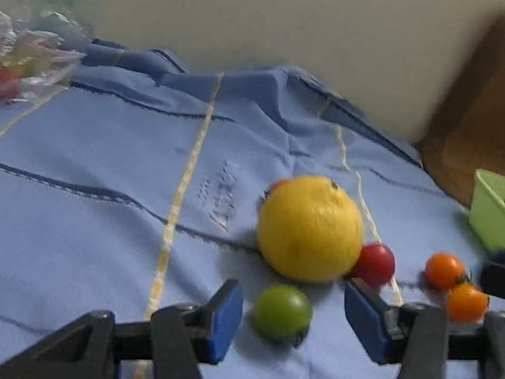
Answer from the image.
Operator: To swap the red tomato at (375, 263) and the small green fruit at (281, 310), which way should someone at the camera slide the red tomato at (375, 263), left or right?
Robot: left
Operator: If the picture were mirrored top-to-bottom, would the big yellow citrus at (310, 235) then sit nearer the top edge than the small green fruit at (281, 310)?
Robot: no
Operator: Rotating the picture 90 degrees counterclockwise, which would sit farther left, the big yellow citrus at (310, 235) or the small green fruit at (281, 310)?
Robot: the big yellow citrus
